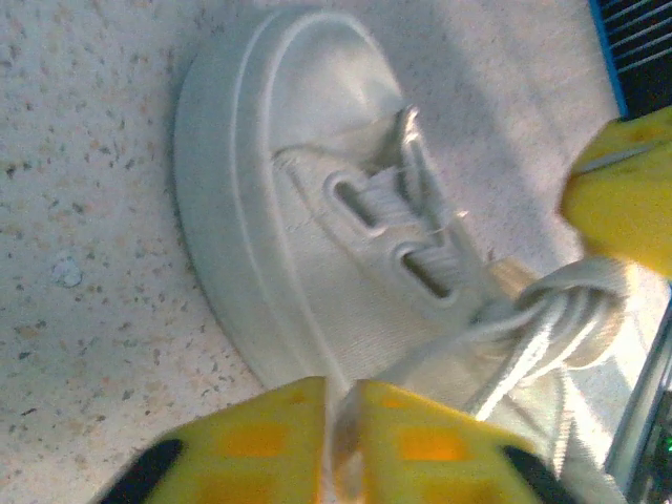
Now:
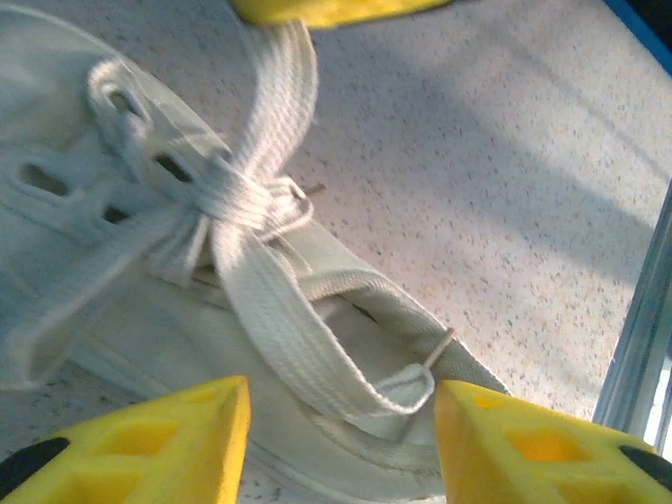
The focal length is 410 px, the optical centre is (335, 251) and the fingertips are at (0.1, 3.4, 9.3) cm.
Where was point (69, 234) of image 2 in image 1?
[361, 265]
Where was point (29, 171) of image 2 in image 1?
[344, 188]
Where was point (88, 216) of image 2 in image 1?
[387, 257]
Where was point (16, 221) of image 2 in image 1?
[314, 230]
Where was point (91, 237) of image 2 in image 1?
[385, 278]
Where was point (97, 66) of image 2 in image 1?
[406, 113]
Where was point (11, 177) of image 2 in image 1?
[329, 189]
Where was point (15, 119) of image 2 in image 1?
[343, 133]
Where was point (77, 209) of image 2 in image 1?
[377, 245]
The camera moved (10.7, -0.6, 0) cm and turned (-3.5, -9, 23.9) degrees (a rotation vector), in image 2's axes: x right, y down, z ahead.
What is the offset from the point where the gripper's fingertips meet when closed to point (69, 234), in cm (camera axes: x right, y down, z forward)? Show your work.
In image 1: (361, 265)
Lens distortion: small
Without the rotation = (361, 265) rotated by (3.5, 9, -23.9) degrees = (423, 215)
Disparity in x = 423 − 69 = 354 px
Pixels from centre = 423 − 335 = 88 px
Depth = (focal length × move right − pixels from centre × move ahead) ÷ disparity = (410 × 10.7 − 88 × 0) ÷ 354 = (4387 − 0) ÷ 354 = 4387 ÷ 354 = 12.4 cm
Right of the camera ≈ -8.2 cm
Down from the camera ≈ -0.5 cm
From the fingertips = (right, down, depth) − fingertips = (-8.2, -0.5, 12.4) − (0.1, 3.4, 9.3) = (-8.3, -3.9, 3.1) cm
Would the fingertips close on that exact spot? no
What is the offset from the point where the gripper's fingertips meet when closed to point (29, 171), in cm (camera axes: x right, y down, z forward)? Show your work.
In image 1: (344, 188)
Lens distortion: small
Without the rotation = (344, 188) rotated by (3.5, 9, -23.9) degrees = (375, 150)
Disparity in x = 375 − 29 = 346 px
Pixels from centre = 375 − 335 = 40 px
Depth = (focal length × move right − pixels from centre × move ahead) ÷ disparity = (410 × 10.7 − 40 × 0) ÷ 346 = (4387 − 0) ÷ 346 = 4387 ÷ 346 = 12.7 cm
Right of the camera = (x − centre x) × depth ÷ focal length = (29 − 335) × 12.7 ÷ 410 = -9.5 cm
Down from the camera = (y − centre y) × depth ÷ focal length = (171 − 251) × 12.7 ÷ 410 = -2.5 cm
From the fingertips = (right, down, depth) − fingertips = (-9.5, -2.5, 12.7) − (0.1, 3.4, 9.3) = (-9.6, -5.9, 3.4) cm
Would the fingertips close on that exact spot? no
